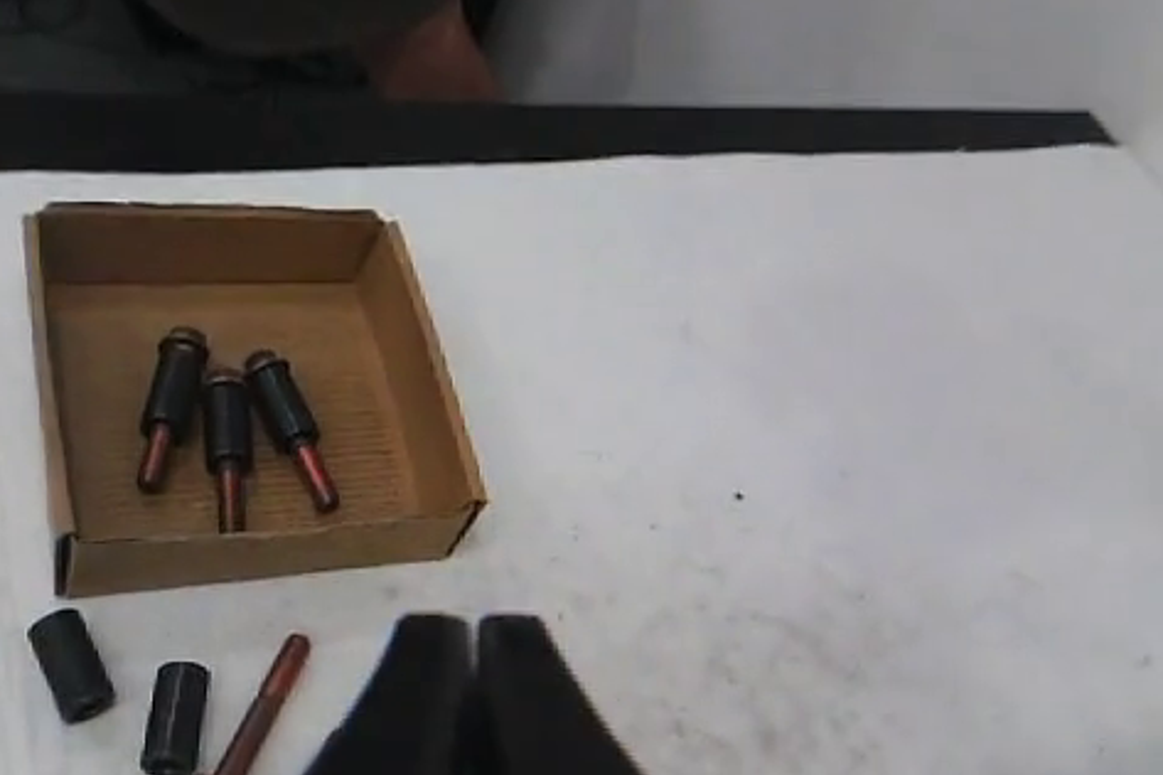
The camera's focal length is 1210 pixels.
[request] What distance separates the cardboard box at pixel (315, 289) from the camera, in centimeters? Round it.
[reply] 56
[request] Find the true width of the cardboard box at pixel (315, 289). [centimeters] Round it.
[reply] 16
